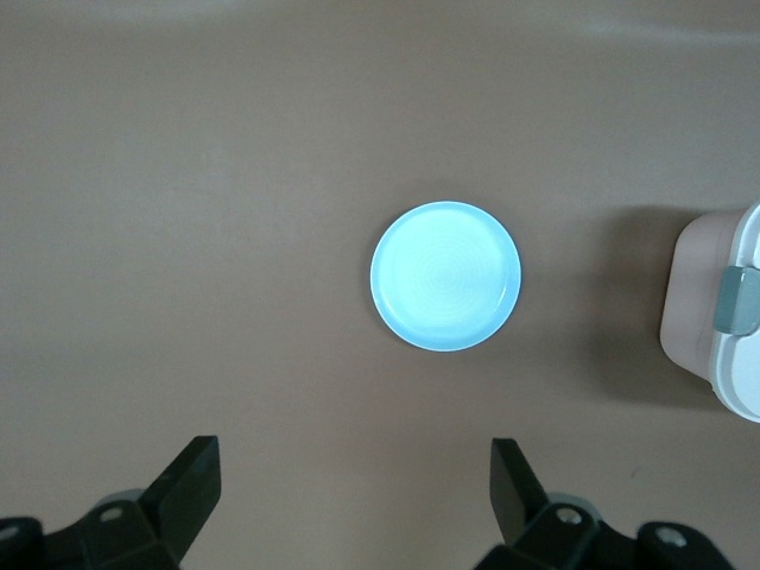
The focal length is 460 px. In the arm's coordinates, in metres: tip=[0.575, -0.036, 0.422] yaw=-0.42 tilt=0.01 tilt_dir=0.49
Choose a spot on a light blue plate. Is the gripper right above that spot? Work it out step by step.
Light blue plate: at (445, 276)
Spot straight below the gripper: (373, 313)
Offset right in the picture ≈ 0.092 m
Offset up in the picture ≈ 0.046 m
Picture right, in the arm's axes = (cos(yaw), sin(yaw)) = (cos(-0.42), sin(-0.42)) = (0.913, -0.408)
Picture up, in the arm's axes = (-sin(yaw), cos(yaw)) = (0.408, 0.913)
Move = offset right × picture right + offset up × picture up = 0.092 × (0.913, -0.408) + 0.046 × (0.408, 0.913) = (0.103, 0.004) m
Target = tip + move = (0.575, -0.036) + (0.103, 0.004) = (0.678, -0.032) m
Length of the move = √(0.103² + 0.004²) = 0.103 m
Lined up (within 0.02 m)? 0.103 ≥ 0.02, so no
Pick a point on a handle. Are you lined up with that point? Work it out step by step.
Handle: at (739, 302)
Spot straight below the gripper: (373, 313)
Offset right in the picture ≈ 0.349 m
Offset up in the picture ≈ 0.022 m
Picture right, in the arm's axes = (cos(yaw), sin(yaw)) = (cos(-0.42), sin(-0.42)) = (0.913, -0.408)
Picture up, in the arm's axes = (-sin(yaw), cos(yaw)) = (0.408, 0.913)
Move = offset right × picture right + offset up × picture up = 0.349 × (0.913, -0.408) + 0.022 × (0.408, 0.913) = (0.328, -0.122) m
Target = tip + move = (0.575, -0.036) + (0.328, -0.122) = (0.903, -0.158) m
Length of the move = √(0.328² + (-0.122)²) = 0.350 m
Lined up (within 0.02 m)? 0.350 ≥ 0.02, so no
